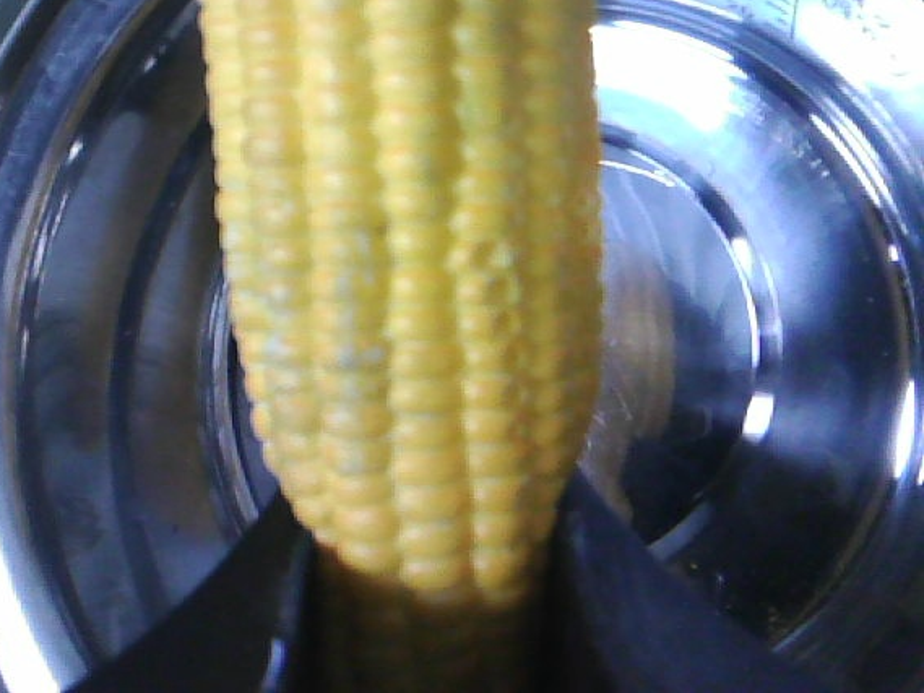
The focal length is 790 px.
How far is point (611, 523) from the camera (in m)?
0.09
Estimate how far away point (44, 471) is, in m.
0.18
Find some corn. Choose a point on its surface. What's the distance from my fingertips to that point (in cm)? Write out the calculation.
Where the fingertips would meet: at (415, 502), depth ≈ 11.7 cm
Corn: at (405, 241), depth ≈ 7.4 cm
Ahead = object depth - fingertip depth = 7.4 - 11.7 = -4.3 cm
Right of the fingertips ≈ -0.1 cm
Down from the fingertips ≈ -3.6 cm
Distance = √(ahead² + right² + down²) = √((-4.3)² + (-0.1)² + (-3.6)²) = 5.6 cm
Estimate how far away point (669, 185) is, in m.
0.22
